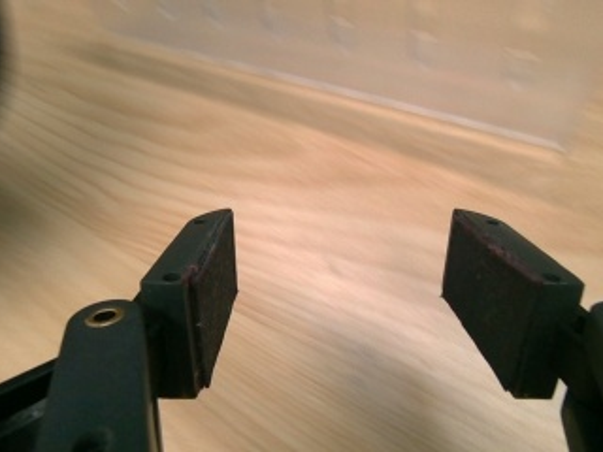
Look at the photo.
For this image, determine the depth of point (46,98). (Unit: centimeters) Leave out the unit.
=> 26.4
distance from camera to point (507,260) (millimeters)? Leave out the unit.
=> 78
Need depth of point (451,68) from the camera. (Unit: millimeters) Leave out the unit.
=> 191
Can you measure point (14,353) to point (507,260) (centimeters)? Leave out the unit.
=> 18.1
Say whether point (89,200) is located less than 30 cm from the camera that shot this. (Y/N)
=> Y
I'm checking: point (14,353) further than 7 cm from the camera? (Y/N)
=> Y
